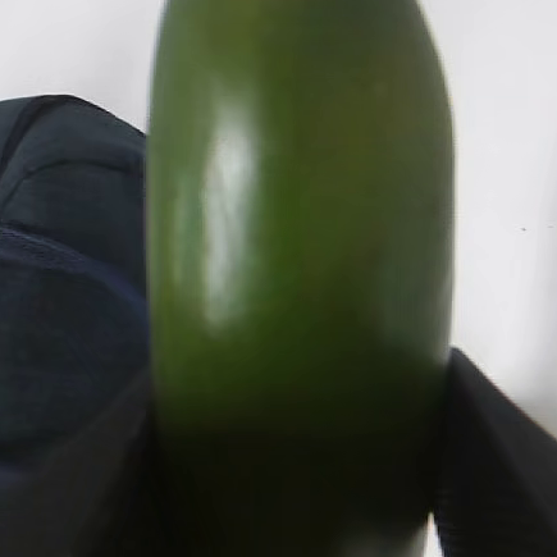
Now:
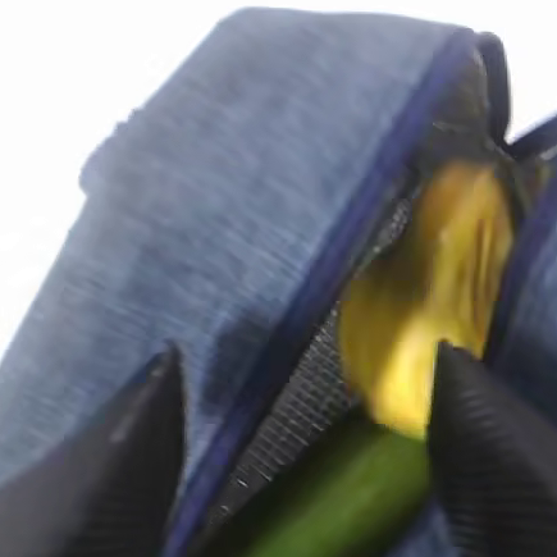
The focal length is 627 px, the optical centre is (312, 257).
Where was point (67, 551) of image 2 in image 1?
on the gripper
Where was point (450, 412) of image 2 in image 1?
on the gripper
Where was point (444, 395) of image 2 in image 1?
on the gripper
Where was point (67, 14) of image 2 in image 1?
out of view
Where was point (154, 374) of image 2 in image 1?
on the gripper
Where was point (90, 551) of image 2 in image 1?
on the gripper
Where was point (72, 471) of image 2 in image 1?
on the gripper
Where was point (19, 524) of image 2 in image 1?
on the gripper
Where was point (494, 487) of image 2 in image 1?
on the gripper
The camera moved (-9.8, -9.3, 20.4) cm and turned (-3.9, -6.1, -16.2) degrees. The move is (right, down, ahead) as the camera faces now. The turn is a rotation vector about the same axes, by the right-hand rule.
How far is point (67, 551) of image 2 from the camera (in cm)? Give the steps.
Same point in image 1: it moves with the camera, so can't triangulate
Estimated depth: about 6.4 cm
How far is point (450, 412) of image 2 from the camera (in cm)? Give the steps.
Same point in image 1: it moves with the camera, so can't triangulate
Estimated depth: about 10.6 cm
